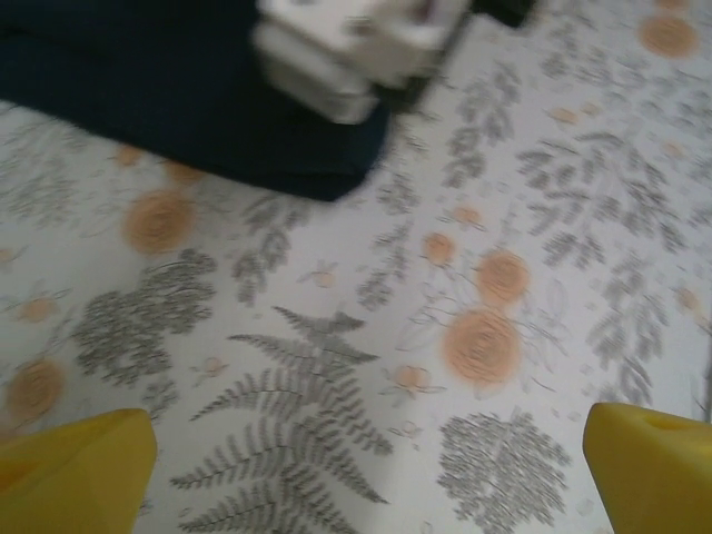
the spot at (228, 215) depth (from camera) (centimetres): 25.1
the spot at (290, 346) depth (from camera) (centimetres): 22.5
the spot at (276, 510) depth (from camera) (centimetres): 19.9
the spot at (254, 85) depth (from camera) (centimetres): 27.4
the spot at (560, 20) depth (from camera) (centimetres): 30.3
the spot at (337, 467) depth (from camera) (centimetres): 20.5
